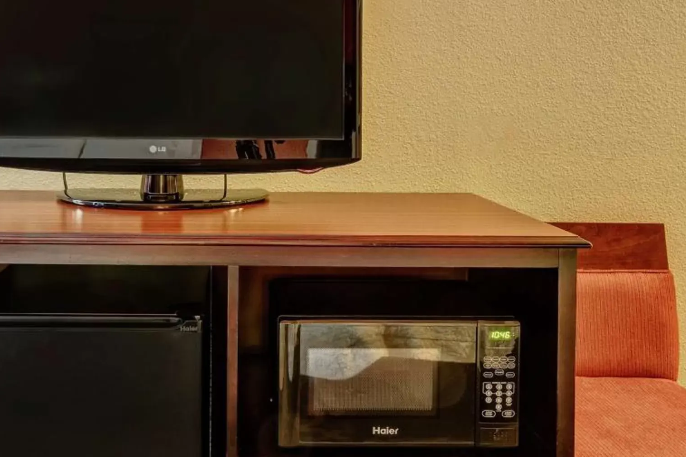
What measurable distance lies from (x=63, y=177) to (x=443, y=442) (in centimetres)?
96

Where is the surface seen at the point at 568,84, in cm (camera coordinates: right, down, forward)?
(46, -29, 208)

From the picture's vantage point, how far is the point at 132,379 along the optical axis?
53.3 inches

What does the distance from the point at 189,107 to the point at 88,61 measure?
197mm

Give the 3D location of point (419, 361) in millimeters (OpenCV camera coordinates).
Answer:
(112, 199, 1433)

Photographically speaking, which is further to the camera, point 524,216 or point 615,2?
point 615,2

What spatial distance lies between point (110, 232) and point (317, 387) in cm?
38

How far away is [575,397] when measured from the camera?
1550 millimetres

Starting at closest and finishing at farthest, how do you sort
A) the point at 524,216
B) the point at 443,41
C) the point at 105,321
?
the point at 105,321 < the point at 524,216 < the point at 443,41

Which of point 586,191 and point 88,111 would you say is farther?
point 586,191

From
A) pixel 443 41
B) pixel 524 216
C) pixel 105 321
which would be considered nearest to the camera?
pixel 105 321

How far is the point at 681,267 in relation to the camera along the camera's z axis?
2.12 metres

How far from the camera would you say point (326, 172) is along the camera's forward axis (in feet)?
6.71

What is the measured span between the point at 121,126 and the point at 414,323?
2.14 ft

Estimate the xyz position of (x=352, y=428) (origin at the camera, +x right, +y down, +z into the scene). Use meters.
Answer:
(0.01, 0.30, 1.42)

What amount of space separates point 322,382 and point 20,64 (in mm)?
794

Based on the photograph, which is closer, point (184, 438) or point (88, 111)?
point (184, 438)

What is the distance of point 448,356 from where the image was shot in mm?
1435

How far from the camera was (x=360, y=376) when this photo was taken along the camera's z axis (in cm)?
142

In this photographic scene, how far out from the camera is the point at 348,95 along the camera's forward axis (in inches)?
68.9

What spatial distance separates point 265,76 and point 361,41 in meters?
0.19

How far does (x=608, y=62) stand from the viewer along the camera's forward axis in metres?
2.08

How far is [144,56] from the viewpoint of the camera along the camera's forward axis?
5.60 feet
